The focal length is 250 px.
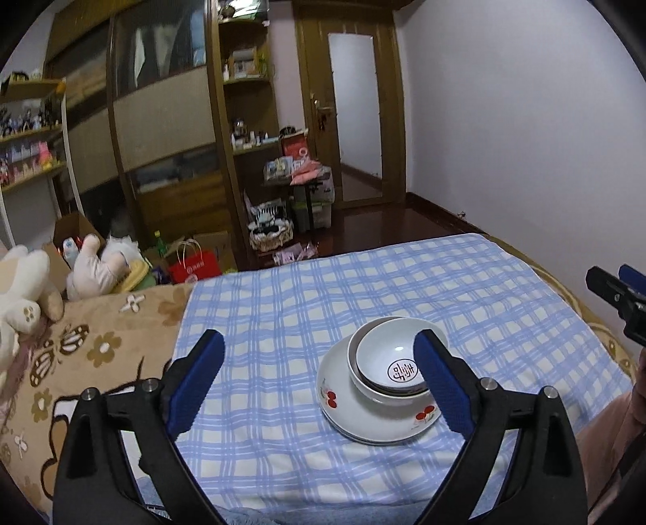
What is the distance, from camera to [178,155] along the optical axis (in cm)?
117.8

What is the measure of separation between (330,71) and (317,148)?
70.8 cm

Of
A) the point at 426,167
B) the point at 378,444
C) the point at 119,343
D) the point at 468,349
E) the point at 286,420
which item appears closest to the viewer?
the point at 378,444

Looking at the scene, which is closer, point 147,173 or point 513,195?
point 513,195

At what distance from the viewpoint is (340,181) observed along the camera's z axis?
2.123m

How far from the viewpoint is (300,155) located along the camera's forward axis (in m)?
1.739

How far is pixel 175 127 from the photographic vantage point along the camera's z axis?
1.080 meters

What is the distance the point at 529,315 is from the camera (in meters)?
0.366

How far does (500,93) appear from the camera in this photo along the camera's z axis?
0.909m

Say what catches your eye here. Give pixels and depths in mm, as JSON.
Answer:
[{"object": "plates", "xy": [343, 412], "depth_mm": 287}]

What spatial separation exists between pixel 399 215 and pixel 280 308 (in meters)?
1.839

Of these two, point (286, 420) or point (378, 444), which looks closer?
point (378, 444)

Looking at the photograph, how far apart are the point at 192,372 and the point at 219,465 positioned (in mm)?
284

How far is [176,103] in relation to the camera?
1014mm

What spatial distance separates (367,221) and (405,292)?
1.569 metres

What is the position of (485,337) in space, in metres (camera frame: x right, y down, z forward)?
(0.292, 0.131, 0.353)

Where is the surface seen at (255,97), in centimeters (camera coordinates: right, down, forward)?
(-41.4, -107.0, 130.9)

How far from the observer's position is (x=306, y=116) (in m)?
1.746
